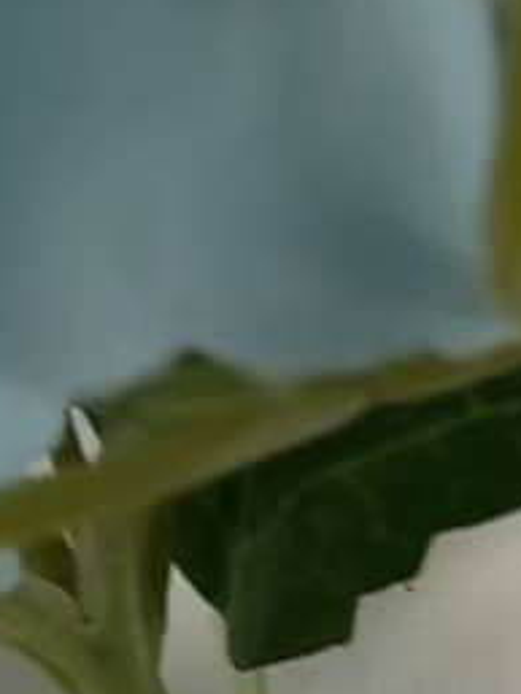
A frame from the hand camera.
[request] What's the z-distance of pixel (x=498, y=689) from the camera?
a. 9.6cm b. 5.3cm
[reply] a. 9.6cm
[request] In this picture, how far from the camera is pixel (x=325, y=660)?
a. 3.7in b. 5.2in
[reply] a. 3.7in
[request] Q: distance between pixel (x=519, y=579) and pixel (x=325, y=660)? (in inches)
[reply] 0.8in
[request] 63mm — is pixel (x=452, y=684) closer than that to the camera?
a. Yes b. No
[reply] b. No
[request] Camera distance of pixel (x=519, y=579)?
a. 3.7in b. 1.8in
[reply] a. 3.7in
